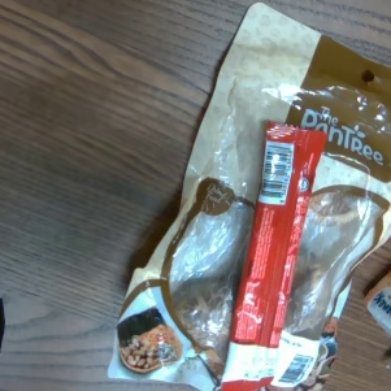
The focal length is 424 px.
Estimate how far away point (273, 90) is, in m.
0.23
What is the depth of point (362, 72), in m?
0.24
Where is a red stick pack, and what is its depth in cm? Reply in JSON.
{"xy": [276, 247], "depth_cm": 22.9}
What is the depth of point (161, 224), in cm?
25.5
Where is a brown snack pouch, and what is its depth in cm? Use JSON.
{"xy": [322, 183], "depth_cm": 23.3}
